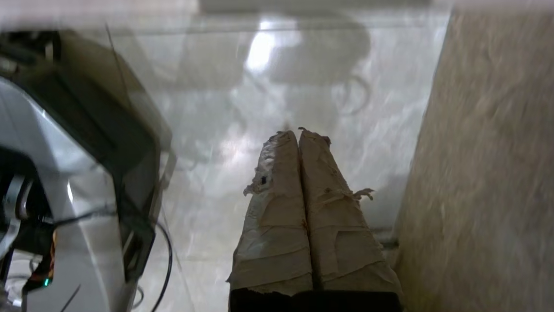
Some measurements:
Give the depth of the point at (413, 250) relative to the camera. 702 mm from the camera.
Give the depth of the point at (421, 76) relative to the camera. 579 mm from the camera.
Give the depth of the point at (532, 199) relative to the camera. 358 mm from the camera.
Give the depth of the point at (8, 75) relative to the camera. 330 mm from the camera.
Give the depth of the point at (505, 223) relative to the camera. 405 mm from the camera.
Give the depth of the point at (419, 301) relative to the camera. 681 mm from the camera.
